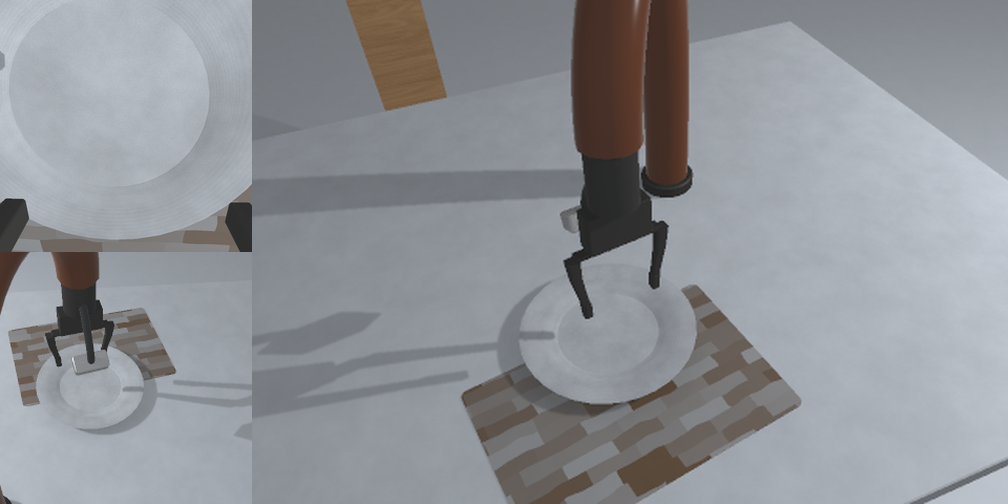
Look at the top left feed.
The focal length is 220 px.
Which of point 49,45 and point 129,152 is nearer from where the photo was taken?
point 49,45

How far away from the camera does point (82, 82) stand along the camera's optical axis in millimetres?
149

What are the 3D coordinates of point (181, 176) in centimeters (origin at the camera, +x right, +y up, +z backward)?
(4.4, -4.0, -17.5)

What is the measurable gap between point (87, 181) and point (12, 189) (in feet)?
0.199

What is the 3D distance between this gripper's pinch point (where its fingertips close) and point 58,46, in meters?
0.106

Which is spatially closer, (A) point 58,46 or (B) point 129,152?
(A) point 58,46

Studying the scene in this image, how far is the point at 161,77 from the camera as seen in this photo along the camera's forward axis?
0.477ft

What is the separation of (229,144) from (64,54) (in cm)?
12.9

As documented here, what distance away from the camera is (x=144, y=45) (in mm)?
137

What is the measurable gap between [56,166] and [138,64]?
0.338 ft

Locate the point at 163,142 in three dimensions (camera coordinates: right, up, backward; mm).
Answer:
(29, -12, -166)

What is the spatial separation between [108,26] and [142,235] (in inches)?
6.71

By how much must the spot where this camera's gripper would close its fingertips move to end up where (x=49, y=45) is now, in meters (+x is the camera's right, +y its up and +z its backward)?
(-0.048, 0.088, -0.041)

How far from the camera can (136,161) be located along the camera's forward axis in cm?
17.5

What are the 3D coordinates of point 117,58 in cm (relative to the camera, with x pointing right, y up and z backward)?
(-0.6, 4.3, -14.1)

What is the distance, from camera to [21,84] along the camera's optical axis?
0.494 ft

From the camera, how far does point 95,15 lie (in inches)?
5.16

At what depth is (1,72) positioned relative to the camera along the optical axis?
0.479 feet

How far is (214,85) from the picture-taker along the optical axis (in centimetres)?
14.5

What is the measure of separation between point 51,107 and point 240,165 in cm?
14.4

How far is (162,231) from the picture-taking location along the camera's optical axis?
19.2 centimetres
